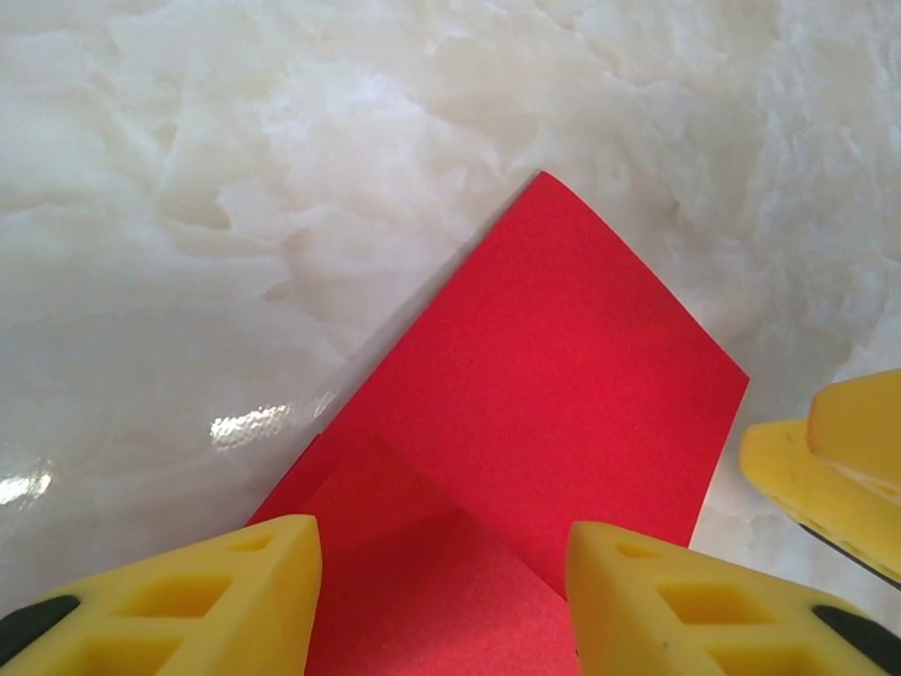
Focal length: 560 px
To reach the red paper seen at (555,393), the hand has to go right.
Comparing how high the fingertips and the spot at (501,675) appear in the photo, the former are higher.
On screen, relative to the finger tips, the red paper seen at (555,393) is higher.
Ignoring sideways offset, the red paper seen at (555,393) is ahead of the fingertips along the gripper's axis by 6.4 cm.
